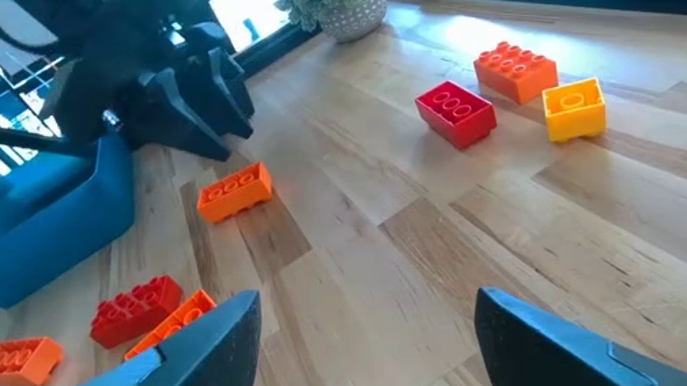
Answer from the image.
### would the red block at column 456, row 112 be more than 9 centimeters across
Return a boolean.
false

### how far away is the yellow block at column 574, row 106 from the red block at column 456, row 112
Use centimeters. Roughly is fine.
Roughly 8 centimeters.

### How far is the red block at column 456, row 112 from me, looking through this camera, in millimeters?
About 324 millimeters from the camera.

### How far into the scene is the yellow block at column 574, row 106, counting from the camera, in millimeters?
Approximately 269 millimeters.

